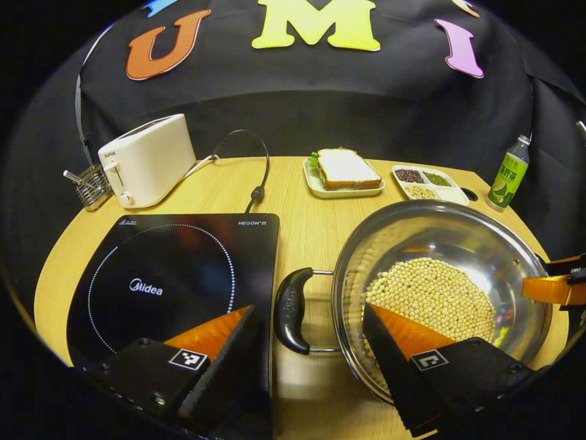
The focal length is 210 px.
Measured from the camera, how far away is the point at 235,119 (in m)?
0.49

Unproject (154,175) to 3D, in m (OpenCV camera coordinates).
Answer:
(-0.260, -0.091, 0.320)

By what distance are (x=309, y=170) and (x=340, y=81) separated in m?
0.30

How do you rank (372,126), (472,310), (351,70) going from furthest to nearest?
(372,126), (351,70), (472,310)

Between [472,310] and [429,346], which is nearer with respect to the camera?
[429,346]

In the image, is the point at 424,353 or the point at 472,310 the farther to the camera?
the point at 472,310

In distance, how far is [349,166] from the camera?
1.172 ft

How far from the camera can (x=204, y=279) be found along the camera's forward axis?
0.554 ft

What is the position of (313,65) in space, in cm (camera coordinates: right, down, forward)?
(3.4, -44.3, 39.3)

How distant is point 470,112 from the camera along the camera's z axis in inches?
15.44

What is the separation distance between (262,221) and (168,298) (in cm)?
13.7

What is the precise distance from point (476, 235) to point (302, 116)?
19.45 inches

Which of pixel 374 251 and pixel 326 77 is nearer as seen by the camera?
pixel 374 251

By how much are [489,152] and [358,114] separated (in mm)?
496

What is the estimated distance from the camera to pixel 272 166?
45.7 centimetres

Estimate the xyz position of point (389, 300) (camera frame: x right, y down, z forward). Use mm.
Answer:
(94, 91, 178)

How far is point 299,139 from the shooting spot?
53.4 centimetres

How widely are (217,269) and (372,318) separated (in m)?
0.14

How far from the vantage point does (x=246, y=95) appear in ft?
1.46

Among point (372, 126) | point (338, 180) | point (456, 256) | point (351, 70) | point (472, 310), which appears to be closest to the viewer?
point (472, 310)

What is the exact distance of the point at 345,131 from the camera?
0.52 meters

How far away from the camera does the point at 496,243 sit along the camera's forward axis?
0.554 ft

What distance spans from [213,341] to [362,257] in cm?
15.0
